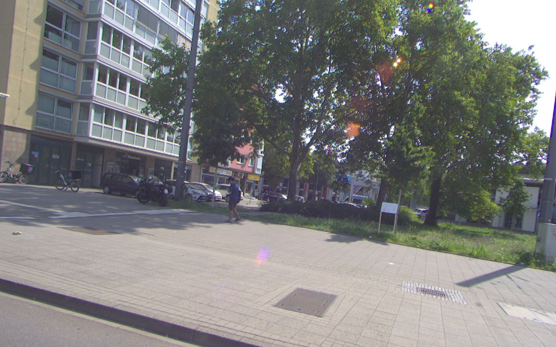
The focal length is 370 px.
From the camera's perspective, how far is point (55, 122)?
2546 cm

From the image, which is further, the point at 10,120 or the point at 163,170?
the point at 163,170

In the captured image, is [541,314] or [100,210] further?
[100,210]

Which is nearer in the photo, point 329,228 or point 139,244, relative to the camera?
point 139,244

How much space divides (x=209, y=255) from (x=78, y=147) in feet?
76.9

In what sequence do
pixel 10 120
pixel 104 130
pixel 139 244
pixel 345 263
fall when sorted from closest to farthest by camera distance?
pixel 139 244 < pixel 345 263 < pixel 10 120 < pixel 104 130

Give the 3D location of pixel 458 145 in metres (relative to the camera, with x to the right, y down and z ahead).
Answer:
(14.11, -2.05, 28.58)

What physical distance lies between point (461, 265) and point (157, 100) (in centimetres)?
1820

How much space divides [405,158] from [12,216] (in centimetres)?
1335

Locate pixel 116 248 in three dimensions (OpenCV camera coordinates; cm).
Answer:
(-315, 142, 731)

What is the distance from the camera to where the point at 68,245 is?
6971 millimetres

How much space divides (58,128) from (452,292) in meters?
26.6

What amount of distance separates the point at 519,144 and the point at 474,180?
7.88 meters

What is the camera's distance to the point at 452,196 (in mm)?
36951

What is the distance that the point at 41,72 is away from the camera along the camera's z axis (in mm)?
24485

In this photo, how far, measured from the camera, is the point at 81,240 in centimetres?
764

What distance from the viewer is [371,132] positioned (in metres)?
25.8

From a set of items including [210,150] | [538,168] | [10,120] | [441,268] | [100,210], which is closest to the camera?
[441,268]

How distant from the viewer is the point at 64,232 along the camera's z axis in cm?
842

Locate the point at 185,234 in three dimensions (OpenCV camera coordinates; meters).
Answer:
(-2.57, 1.65, 10.35)

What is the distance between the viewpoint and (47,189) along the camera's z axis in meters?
21.1

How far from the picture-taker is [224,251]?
8638 millimetres

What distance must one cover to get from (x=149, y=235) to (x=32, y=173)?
18.2 meters
